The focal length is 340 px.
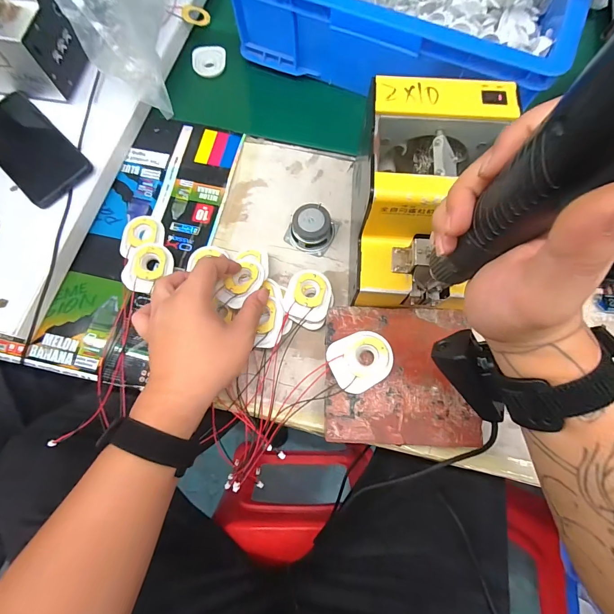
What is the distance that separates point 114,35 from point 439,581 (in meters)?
0.648

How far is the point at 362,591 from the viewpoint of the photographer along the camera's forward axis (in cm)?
34.4

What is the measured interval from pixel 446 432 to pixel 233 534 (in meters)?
0.355

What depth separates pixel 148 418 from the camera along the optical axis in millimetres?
261

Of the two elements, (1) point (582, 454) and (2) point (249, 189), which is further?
(2) point (249, 189)

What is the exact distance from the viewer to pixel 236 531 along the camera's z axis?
1.592 feet

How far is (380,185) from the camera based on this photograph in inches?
10.52

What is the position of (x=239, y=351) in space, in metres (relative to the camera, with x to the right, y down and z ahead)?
(-0.061, 0.040, 0.305)

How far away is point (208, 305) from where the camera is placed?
303 mm

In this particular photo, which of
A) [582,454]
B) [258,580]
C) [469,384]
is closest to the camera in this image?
[582,454]

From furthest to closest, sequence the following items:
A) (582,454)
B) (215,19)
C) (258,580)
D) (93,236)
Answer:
(215,19), (93,236), (258,580), (582,454)

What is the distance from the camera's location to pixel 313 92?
0.555 metres

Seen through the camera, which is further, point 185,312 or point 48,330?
point 48,330

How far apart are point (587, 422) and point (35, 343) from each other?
0.490m

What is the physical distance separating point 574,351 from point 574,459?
0.222 feet

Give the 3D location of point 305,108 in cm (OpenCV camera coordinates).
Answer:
(-0.2, -33.4, 57.0)

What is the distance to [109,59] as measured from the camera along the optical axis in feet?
1.174

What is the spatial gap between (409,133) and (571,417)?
25.8 cm

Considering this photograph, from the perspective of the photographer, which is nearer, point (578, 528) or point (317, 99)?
point (578, 528)

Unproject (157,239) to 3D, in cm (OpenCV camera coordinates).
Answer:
(-18.1, -8.2, 41.1)

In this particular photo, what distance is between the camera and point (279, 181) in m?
0.438

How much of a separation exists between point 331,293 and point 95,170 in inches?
12.63

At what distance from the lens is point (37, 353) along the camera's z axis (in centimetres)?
37.2
